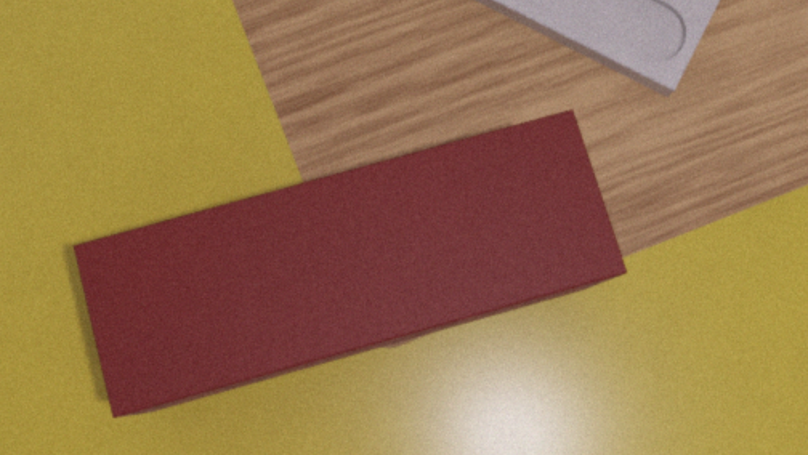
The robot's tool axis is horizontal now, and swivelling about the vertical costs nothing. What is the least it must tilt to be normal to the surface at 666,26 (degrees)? 90 degrees
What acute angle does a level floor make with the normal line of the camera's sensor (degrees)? 80 degrees
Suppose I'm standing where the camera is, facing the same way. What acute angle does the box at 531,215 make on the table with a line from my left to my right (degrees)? 16 degrees
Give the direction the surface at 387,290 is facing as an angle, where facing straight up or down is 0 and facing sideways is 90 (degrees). 0 degrees
